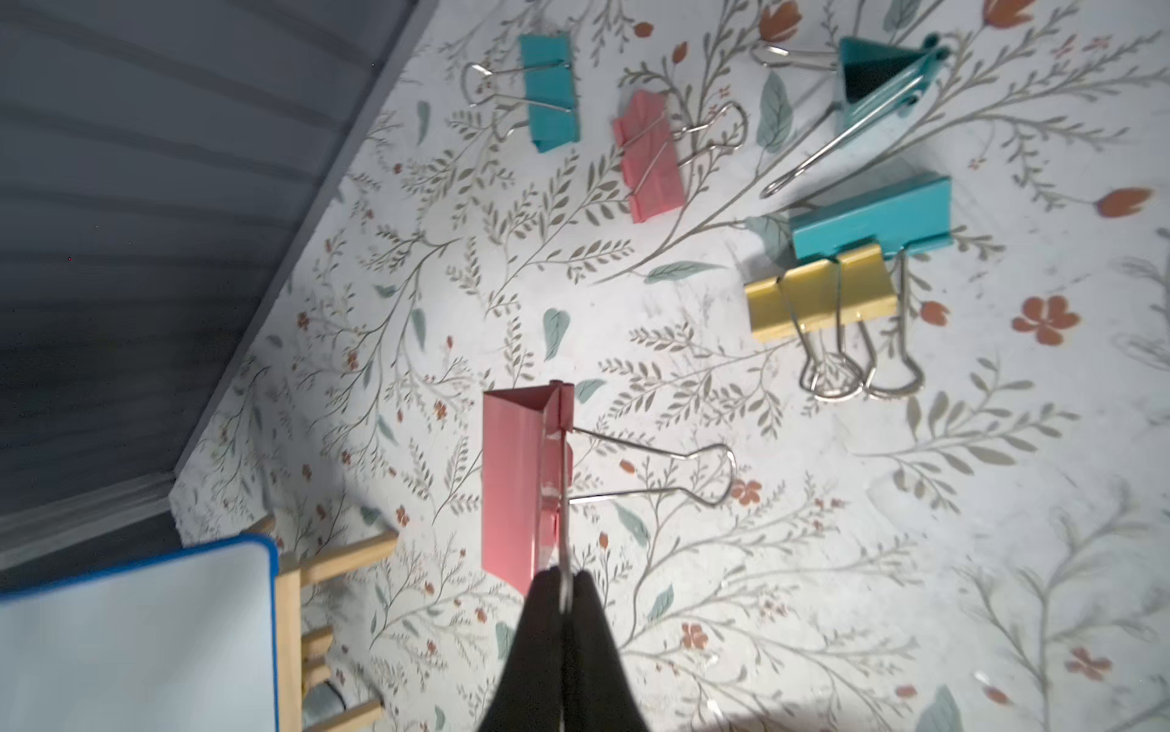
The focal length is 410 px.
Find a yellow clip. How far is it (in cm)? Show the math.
Location: (810, 283)
Opposite edges: (811, 263), (827, 327)
Apparent size = sqrt((827 - 811)^2 + (327 - 263)^2) = 66 px
Real size ≈ 2.7 cm
Depth = focal length * real size / apparent size = 410 * 2.7 / 66 = 16.8 cm
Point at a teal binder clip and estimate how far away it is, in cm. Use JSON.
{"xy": [546, 52], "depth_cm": 21.7}
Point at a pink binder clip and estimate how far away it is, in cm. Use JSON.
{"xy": [643, 133], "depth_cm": 19.5}
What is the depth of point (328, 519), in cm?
40.9
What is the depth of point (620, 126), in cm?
21.0
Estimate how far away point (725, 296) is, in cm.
20.2
